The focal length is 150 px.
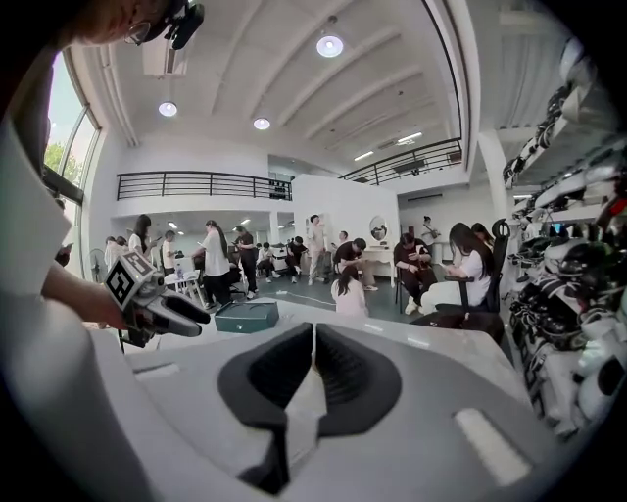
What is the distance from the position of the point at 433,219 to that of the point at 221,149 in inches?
314.33

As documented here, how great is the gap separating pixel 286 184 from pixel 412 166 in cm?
507.4

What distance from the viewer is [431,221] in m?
4.178

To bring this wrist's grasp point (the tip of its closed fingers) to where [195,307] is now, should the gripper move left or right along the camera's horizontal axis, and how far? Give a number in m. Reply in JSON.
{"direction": "left", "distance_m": 0.234}

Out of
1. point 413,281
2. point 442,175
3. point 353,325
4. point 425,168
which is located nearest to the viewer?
point 353,325

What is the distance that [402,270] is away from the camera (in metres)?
1.846

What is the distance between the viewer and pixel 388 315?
6.128ft

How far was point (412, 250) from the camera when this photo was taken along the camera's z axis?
1.795 metres

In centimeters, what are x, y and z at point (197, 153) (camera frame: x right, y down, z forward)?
(-412.7, -345.4, 390.3)

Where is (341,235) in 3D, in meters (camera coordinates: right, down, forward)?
(0.777, -0.400, 4.024)

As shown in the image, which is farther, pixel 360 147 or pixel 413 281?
pixel 360 147

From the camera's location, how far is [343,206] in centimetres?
409.6

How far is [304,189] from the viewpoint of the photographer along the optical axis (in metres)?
5.338

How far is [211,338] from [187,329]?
404mm

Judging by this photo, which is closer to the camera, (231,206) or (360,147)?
(231,206)

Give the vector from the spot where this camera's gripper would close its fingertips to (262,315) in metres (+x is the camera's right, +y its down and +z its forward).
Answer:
(-0.195, 0.204, 0.434)

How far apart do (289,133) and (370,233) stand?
6271mm

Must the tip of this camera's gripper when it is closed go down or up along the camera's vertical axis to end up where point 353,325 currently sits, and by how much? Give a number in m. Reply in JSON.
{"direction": "down", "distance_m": 0.250}

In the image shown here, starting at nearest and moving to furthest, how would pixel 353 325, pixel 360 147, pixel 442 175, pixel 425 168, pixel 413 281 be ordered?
pixel 353 325
pixel 413 281
pixel 442 175
pixel 425 168
pixel 360 147

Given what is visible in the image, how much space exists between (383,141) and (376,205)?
18.751 ft

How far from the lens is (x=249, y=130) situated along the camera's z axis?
4938 millimetres

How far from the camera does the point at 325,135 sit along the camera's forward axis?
20.405 feet

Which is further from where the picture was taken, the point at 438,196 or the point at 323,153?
the point at 323,153

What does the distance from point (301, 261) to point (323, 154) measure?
6.196m

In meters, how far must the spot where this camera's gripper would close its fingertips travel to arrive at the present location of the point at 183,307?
0.292

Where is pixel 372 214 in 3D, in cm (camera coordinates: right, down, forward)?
(148.9, -90.3, 350.0)

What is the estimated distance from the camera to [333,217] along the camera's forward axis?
438.5cm
